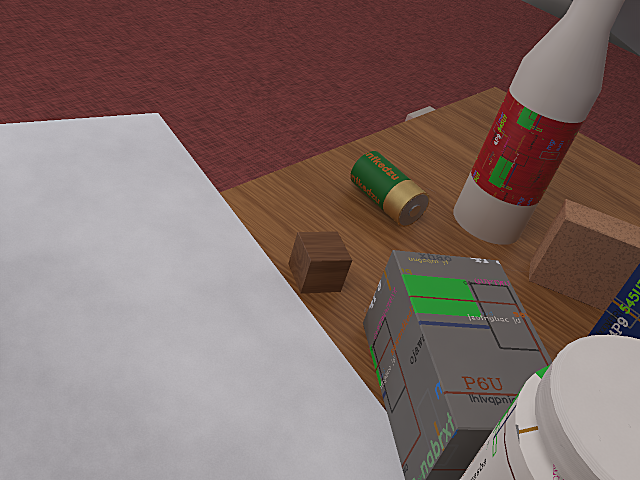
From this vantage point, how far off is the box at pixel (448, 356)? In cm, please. approximately 33.3 centimeters
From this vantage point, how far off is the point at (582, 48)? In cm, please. approximately 45.2 centimeters
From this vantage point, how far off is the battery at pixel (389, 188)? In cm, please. approximately 51.8 centimeters
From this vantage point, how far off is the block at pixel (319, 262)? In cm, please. approximately 42.3 centimeters
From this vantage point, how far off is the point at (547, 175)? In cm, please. approximately 50.7 centimeters
